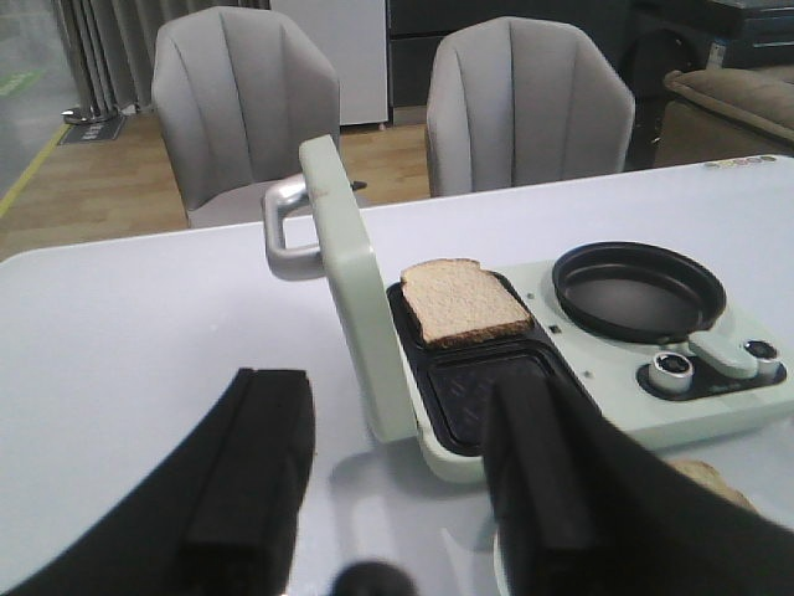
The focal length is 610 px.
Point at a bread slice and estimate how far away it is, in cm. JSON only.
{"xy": [459, 303], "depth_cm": 59.9}
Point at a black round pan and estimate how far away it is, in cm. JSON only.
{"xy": [635, 292], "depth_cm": 64.1}
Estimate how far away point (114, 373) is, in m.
0.64
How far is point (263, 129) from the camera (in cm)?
171.3
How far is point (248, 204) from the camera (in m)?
1.65
